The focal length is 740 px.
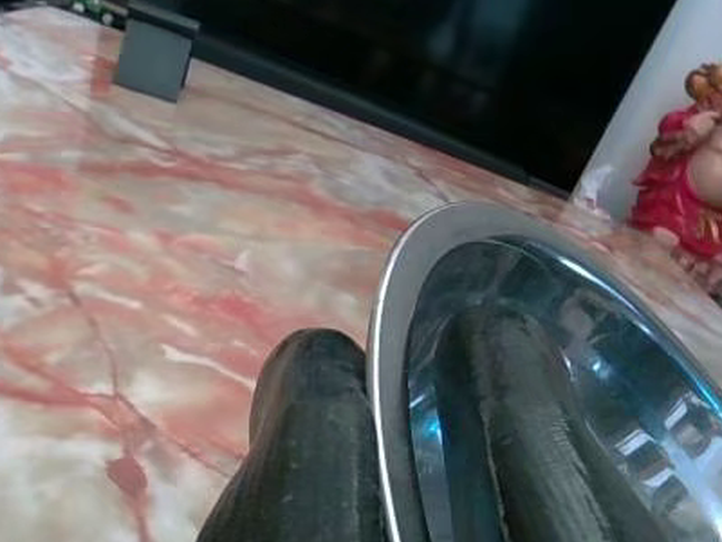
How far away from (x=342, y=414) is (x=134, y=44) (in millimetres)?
720

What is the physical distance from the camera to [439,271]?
0.415 feet

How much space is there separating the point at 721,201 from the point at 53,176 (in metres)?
1.354

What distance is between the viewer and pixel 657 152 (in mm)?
1479

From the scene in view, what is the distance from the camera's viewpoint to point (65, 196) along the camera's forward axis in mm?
466

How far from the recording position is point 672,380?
18.1 centimetres

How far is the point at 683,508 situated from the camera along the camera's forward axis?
0.178 metres

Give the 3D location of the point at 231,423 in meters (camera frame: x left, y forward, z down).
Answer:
(0.058, 0.329, 0.069)

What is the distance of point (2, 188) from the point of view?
44.5 centimetres

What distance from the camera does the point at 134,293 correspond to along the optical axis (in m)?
0.396

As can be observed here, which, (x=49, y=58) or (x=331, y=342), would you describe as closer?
(x=331, y=342)

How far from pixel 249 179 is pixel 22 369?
1.106ft

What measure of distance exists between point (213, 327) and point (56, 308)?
79 mm

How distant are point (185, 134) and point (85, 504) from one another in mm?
454

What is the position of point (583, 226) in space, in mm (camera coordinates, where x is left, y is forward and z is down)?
(-276, 921, -54)

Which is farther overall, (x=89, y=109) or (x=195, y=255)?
(x=89, y=109)

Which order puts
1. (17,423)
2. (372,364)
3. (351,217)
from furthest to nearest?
(351,217), (17,423), (372,364)

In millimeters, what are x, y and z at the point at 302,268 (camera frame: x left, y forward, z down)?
(40, 501, -1)

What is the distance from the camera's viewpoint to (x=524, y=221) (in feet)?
0.526

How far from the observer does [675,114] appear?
149.4cm

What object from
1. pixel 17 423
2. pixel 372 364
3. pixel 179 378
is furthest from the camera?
pixel 179 378

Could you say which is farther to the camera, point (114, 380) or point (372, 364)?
point (114, 380)

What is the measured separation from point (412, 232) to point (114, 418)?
0.222 m
